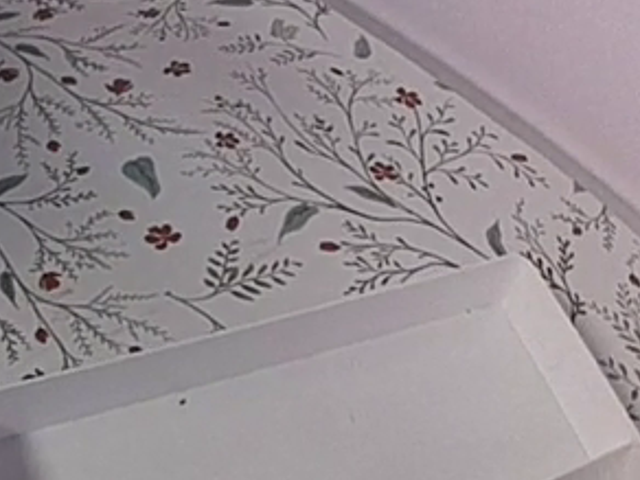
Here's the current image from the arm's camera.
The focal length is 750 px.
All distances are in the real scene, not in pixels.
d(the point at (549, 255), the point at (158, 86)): 25 centimetres
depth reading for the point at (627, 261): 41 centimetres
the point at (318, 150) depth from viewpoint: 42 centimetres
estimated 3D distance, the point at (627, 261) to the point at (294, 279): 20 centimetres
